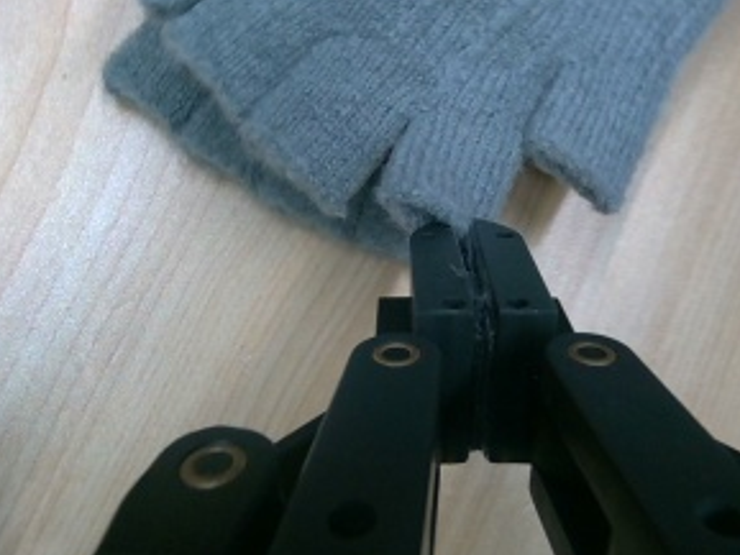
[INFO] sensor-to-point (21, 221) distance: 136 millimetres
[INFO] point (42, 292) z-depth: 134 millimetres
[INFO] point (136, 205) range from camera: 138 millimetres
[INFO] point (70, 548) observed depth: 129 millimetres
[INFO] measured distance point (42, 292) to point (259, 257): 49 millimetres
